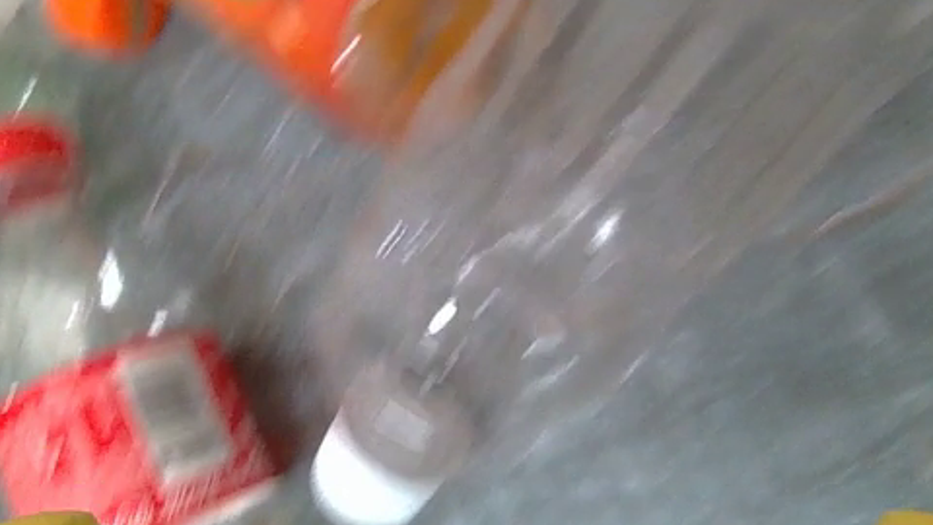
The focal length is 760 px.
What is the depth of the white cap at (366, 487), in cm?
17.8
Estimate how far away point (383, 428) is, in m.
0.17
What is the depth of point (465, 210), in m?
0.12
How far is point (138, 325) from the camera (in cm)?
24.6
